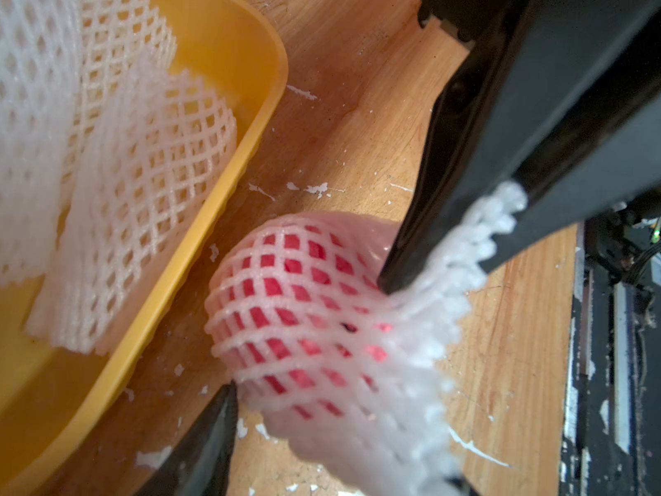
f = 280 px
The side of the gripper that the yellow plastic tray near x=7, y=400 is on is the left.
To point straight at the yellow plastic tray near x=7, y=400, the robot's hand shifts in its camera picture down.
